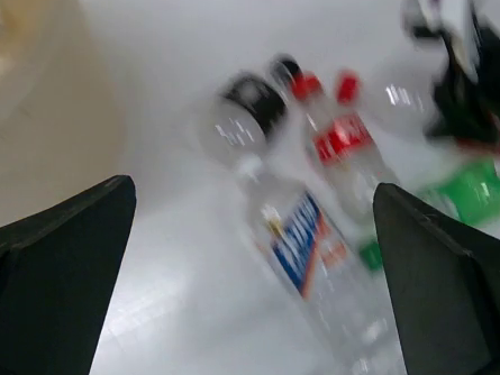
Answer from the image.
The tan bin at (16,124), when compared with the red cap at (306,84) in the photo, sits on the left.
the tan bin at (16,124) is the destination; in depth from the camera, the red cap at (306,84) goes closer
